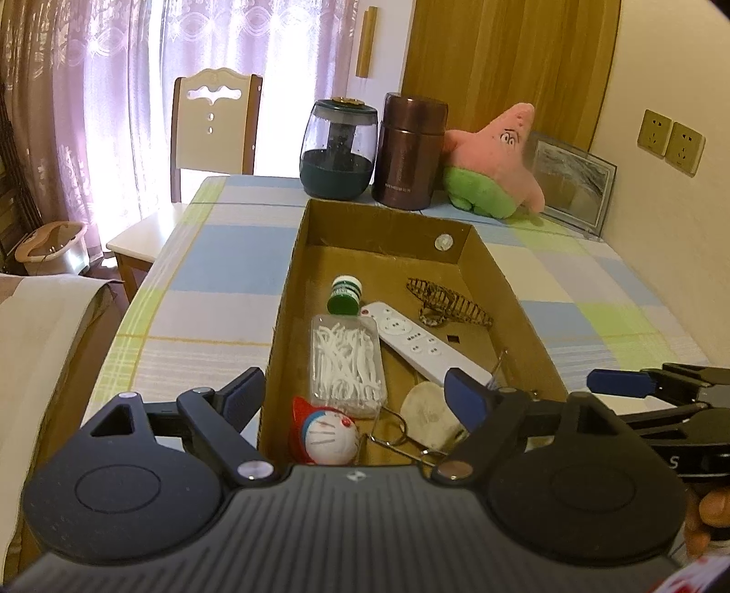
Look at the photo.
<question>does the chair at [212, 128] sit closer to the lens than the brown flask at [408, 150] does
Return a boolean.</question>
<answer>false</answer>
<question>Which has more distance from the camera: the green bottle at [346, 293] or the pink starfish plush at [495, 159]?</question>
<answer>the pink starfish plush</answer>
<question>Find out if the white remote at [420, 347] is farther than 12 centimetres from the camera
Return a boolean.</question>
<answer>true</answer>
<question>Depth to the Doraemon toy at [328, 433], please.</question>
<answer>around 18.8 centimetres</answer>
